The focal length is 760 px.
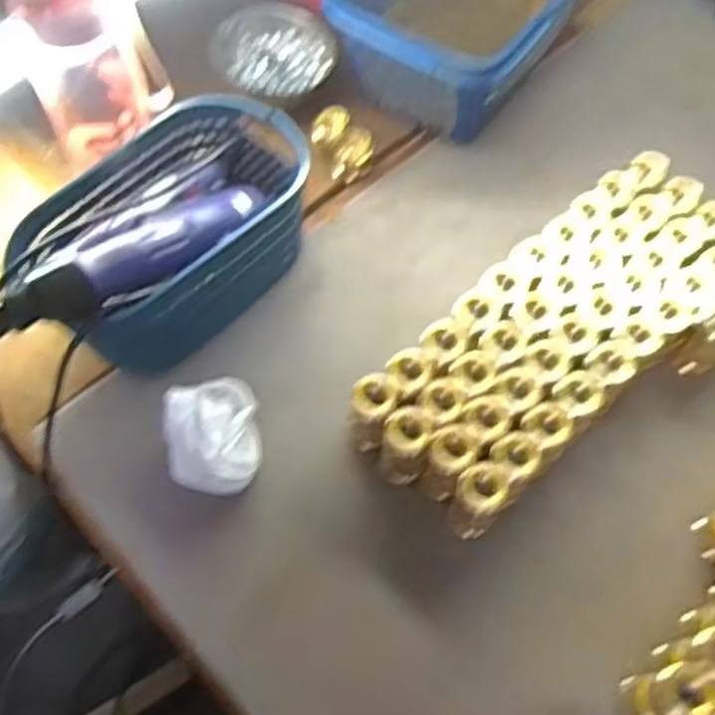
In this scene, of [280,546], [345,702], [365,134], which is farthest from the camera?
[365,134]

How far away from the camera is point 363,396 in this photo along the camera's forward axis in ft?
1.726

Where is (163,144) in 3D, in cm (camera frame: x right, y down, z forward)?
(-15.6, -17.2, 61.5)

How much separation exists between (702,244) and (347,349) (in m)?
0.286

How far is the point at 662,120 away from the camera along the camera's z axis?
73.3cm

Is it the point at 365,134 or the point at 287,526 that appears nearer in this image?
the point at 287,526

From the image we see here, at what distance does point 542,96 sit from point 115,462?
1.719 feet

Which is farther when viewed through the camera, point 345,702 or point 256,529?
point 256,529

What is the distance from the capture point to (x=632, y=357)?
0.549 meters

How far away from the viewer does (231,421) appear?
53.3 centimetres

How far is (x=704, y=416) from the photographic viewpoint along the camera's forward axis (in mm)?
576

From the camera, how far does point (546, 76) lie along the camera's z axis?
0.760m

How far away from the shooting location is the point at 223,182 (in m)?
0.622

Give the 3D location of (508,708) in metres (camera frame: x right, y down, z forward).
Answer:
(0.097, 0.226, 0.490)

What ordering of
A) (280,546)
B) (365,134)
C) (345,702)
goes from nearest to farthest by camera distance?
1. (345,702)
2. (280,546)
3. (365,134)

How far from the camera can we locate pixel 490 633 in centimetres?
51.4

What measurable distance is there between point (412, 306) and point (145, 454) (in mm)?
234

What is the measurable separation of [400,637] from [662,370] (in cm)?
28.6

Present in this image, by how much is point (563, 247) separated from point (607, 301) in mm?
54

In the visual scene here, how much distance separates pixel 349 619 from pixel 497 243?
1.081ft

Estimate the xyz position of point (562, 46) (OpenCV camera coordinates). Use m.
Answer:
(0.212, -0.322, 0.789)

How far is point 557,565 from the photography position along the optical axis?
539 mm

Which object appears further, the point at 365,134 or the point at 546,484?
the point at 365,134
